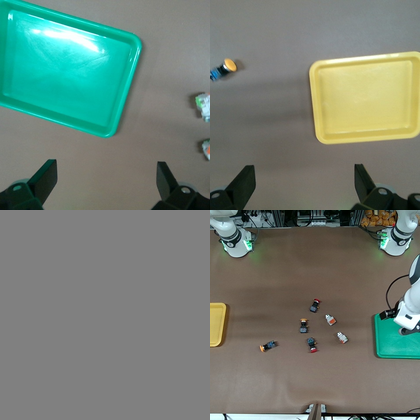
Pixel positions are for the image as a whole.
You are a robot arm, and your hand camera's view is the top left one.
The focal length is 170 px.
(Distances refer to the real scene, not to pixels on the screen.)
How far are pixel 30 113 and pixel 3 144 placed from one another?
6.15 inches

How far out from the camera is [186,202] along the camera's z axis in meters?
0.089

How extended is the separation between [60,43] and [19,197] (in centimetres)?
37.0

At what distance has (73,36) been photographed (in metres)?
0.398

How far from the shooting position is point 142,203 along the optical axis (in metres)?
0.493

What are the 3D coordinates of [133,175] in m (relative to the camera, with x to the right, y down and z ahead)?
(0.080, 0.200, 0.473)

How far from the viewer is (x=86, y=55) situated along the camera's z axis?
40.5 centimetres

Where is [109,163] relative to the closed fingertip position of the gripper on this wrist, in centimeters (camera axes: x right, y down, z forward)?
(1.0, 10.0, 31.0)

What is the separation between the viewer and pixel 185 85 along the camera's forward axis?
0.386 m

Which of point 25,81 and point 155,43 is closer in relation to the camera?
point 155,43

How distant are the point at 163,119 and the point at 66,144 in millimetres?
271

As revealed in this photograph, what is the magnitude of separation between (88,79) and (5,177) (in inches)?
16.20

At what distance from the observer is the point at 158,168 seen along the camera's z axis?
0.450 ft

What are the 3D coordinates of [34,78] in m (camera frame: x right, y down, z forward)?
(-0.177, -0.068, 0.441)

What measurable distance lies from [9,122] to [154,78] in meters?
0.407

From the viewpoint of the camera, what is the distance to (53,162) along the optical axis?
0.148 meters

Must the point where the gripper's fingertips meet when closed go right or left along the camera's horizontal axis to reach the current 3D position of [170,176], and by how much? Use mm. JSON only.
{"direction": "right", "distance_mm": 45}

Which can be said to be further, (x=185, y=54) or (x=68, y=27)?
(x=68, y=27)

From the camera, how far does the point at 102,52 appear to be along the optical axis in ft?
1.302

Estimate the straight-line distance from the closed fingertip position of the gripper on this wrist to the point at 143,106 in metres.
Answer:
0.275

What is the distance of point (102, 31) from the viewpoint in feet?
1.215

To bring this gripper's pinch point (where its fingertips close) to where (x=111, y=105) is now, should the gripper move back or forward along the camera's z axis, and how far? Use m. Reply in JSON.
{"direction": "forward", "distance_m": 0.263}

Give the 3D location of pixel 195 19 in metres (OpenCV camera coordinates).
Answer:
(0.194, -0.183, 0.347)

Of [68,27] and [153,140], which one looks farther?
[153,140]

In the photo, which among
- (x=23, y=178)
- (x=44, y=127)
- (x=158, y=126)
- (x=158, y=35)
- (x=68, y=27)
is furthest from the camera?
(x=23, y=178)

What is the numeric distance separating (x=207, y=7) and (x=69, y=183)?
0.569m

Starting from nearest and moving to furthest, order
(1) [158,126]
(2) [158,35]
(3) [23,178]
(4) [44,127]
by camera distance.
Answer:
(2) [158,35]
(1) [158,126]
(4) [44,127]
(3) [23,178]
